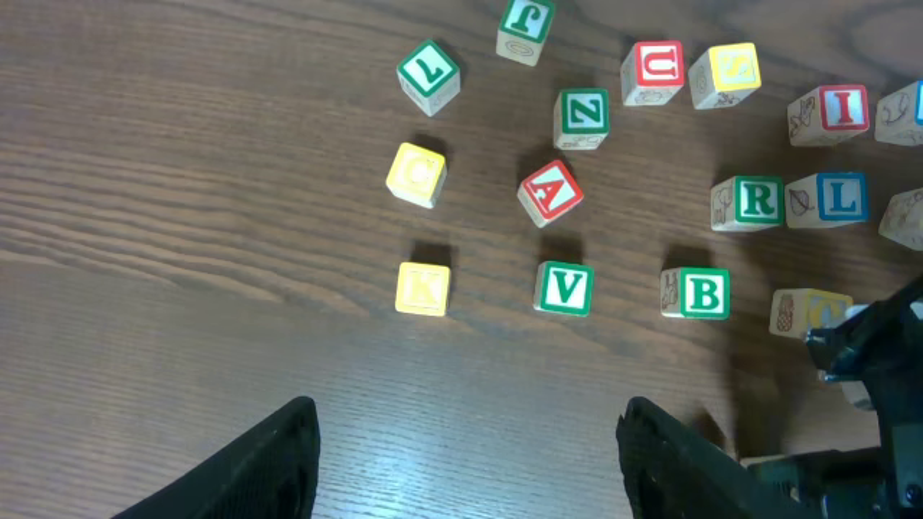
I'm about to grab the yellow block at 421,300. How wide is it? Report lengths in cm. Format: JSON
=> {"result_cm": 3.0}
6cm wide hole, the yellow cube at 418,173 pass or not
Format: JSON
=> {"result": true}
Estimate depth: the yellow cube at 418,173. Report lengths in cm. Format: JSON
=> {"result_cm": 29.1}
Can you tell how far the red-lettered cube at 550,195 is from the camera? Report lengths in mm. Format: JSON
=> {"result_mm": 288}
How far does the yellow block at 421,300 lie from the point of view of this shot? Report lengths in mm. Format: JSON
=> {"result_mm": 284}
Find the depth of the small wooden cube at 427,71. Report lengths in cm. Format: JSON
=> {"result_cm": 29.7}
